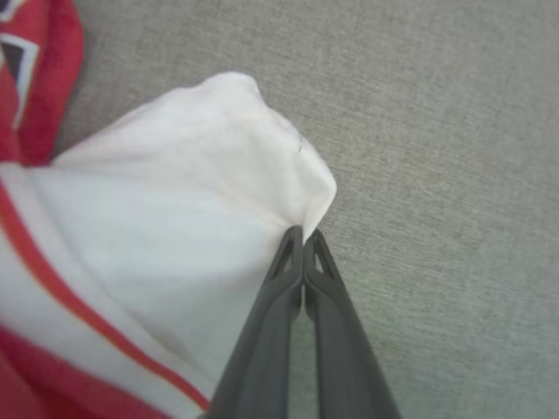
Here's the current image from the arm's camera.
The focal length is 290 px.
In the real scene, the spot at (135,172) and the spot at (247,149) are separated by 1.5 inches, point to point.
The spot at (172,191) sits 3.9 inches from the camera.
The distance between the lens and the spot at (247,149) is 3.8 inches.
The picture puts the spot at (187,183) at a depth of 3.9 inches.
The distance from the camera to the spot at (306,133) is 4.0 inches.
